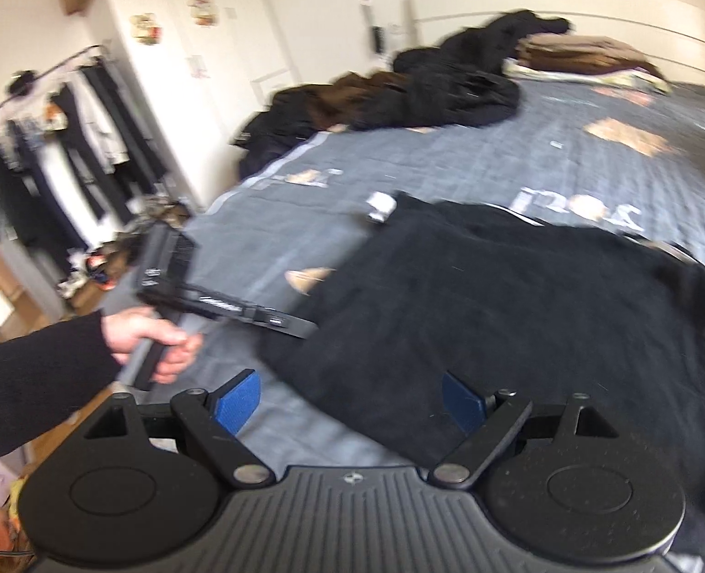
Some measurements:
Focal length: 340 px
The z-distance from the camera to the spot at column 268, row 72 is 211.3 cm.
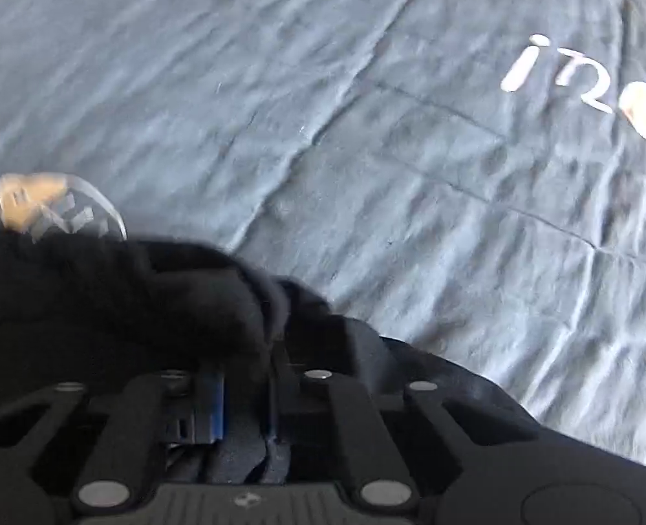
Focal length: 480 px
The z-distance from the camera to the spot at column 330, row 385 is 9.5 cm.
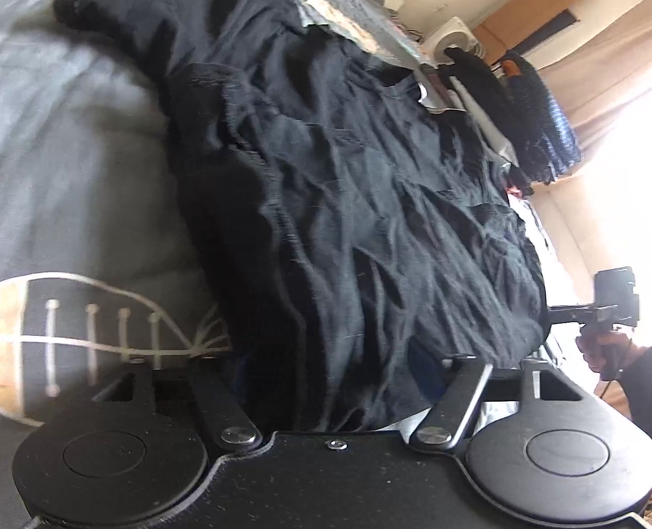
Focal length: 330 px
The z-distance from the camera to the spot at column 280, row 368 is 10.7 cm.
